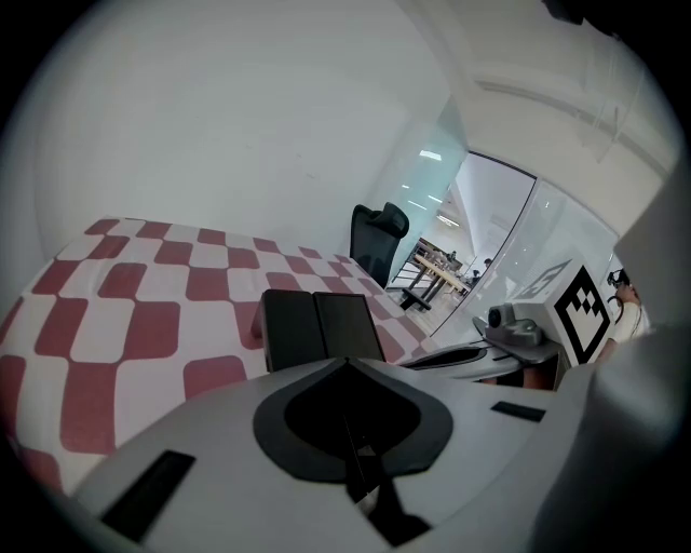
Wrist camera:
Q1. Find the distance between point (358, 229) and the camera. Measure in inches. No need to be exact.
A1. 36 inches

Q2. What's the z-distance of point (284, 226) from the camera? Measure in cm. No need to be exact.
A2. 100 centimetres

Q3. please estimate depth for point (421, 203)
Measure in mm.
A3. 1605 millimetres

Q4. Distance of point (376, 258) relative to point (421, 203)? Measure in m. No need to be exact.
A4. 1.05 metres

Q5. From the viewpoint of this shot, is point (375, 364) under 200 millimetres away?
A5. Yes

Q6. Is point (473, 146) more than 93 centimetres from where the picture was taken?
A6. Yes

